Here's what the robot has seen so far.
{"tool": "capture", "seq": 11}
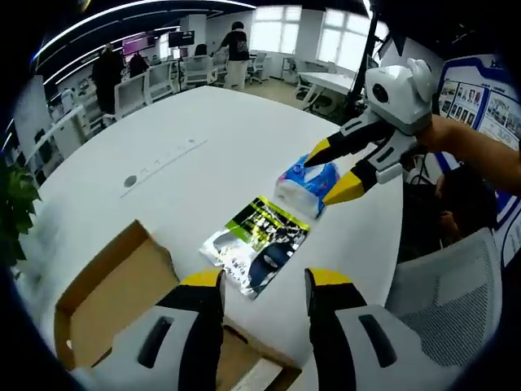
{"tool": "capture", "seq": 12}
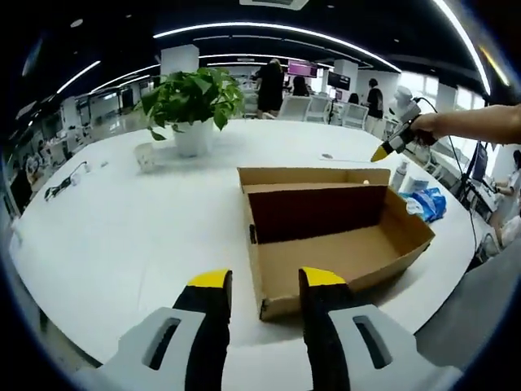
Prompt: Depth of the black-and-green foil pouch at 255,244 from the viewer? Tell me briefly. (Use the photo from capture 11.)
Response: Estimated at 26.8cm.

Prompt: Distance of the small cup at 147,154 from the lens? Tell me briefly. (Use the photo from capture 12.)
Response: The small cup at 147,154 sits about 41.6cm away.

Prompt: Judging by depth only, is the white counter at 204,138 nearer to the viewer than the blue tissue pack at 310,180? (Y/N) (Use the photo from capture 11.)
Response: N

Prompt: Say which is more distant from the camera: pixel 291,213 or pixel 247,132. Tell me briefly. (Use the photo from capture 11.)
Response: Pixel 247,132.

